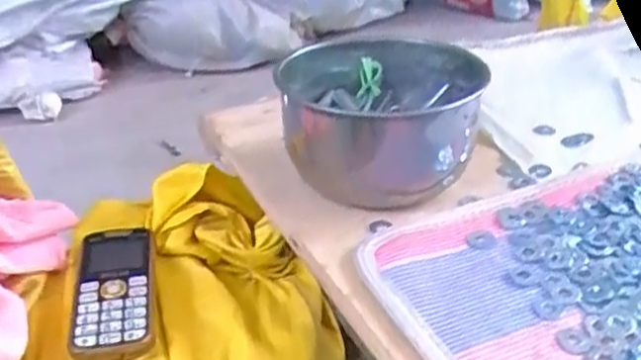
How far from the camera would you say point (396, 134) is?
0.52m

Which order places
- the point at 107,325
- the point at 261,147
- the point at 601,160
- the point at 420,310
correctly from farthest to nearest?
the point at 261,147, the point at 601,160, the point at 107,325, the point at 420,310

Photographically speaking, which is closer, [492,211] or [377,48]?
[492,211]

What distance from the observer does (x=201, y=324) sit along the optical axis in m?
0.53

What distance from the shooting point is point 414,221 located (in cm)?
51.4

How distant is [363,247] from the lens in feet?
1.60

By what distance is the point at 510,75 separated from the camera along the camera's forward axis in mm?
739

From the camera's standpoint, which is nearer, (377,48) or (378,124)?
(378,124)

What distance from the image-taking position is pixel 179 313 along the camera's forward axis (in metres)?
0.53

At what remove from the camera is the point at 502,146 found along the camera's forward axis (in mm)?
645

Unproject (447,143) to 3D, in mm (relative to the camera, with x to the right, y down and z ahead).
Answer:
(98, -28, 523)

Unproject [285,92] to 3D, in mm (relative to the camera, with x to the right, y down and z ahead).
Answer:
(-32, -79, 617)

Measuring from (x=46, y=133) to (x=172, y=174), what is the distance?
4.859 ft

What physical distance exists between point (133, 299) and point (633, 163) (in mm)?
439

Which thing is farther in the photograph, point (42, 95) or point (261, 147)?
point (42, 95)

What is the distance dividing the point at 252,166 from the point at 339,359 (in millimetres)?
233

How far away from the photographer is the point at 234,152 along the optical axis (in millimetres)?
655

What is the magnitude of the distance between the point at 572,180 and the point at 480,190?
0.08 m

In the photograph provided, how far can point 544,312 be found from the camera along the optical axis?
42.7 cm

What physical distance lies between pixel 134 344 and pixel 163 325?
38 millimetres

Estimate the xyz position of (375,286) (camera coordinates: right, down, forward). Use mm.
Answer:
(36, 70, 447)

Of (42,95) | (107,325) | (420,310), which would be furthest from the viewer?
(42,95)
